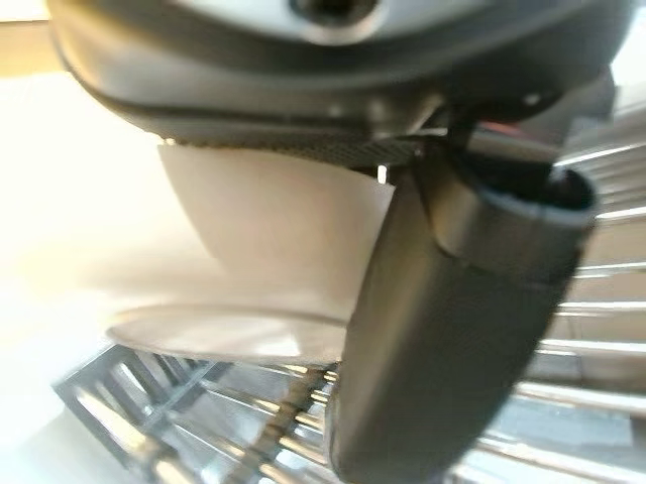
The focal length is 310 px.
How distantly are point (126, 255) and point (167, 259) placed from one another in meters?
0.013

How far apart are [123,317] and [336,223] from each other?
0.082 metres

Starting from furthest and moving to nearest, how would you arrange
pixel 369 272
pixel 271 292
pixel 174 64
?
pixel 271 292 → pixel 369 272 → pixel 174 64

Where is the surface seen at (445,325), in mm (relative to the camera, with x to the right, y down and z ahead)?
(21, 13, 58)

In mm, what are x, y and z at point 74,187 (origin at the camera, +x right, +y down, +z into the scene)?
(-74, -19, 88)

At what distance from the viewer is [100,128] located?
83mm

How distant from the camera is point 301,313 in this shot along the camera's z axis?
9.6 cm

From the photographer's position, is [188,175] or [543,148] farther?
[188,175]

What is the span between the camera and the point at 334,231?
0.282ft

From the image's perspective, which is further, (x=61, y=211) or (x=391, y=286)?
(x=61, y=211)

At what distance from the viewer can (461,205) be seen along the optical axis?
49 millimetres

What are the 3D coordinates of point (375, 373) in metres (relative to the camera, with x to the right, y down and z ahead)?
(0.008, 0.025, 0.066)

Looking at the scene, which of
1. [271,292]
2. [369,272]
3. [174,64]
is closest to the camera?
[174,64]

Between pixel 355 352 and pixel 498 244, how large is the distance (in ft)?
0.132

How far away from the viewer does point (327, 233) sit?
8.6cm

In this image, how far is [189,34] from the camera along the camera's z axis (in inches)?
1.89

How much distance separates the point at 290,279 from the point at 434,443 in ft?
0.184

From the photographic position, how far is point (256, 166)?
8.6 centimetres

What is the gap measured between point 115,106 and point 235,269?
0.047 m

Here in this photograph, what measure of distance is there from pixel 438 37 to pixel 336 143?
0.094 ft

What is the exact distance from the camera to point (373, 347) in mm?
67

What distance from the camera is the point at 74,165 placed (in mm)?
87
